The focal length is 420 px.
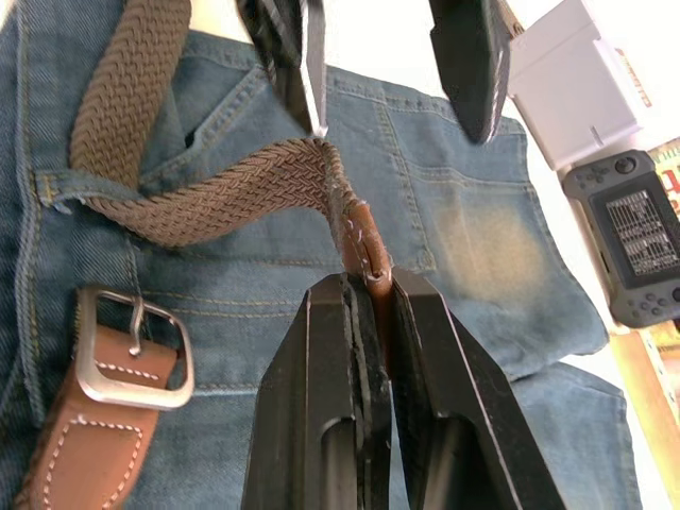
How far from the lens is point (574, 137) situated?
1.785 ft

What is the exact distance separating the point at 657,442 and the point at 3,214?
1.957ft

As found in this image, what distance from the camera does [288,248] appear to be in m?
0.227

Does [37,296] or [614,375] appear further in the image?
[614,375]

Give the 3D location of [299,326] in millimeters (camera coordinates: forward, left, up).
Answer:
(72, 7, -13)

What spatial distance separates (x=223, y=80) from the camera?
0.789ft

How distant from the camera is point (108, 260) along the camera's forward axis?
0.156m

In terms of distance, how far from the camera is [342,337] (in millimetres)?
67

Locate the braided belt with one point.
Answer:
(214, 191)

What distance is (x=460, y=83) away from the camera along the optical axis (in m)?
0.157

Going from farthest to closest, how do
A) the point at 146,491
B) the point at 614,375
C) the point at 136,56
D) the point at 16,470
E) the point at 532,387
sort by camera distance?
1. the point at 614,375
2. the point at 532,387
3. the point at 136,56
4. the point at 146,491
5. the point at 16,470

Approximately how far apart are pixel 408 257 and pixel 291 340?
0.760 ft

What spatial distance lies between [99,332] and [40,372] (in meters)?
0.021

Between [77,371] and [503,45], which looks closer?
[77,371]

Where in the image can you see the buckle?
[133, 344]

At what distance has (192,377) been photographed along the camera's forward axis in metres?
0.150

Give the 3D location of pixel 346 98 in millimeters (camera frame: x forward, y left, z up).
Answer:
(323, -6, 120)

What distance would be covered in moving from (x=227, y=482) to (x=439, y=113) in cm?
35.1

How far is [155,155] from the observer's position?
18.8 centimetres
